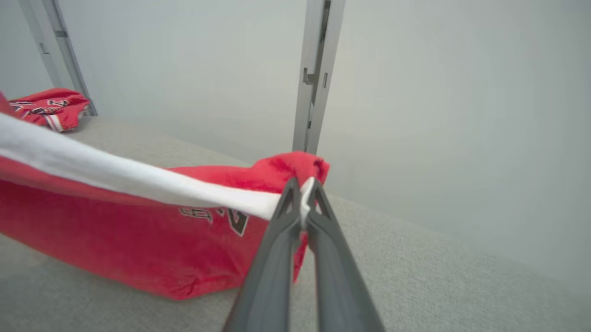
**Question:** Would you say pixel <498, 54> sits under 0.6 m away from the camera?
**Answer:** Yes

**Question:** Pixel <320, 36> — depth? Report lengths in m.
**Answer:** 0.526

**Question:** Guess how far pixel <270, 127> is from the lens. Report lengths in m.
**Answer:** 0.689

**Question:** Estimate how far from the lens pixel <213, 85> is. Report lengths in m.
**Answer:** 0.695

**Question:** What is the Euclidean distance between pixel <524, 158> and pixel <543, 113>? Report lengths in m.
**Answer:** 0.099

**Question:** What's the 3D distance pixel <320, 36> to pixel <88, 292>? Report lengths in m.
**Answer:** 0.588

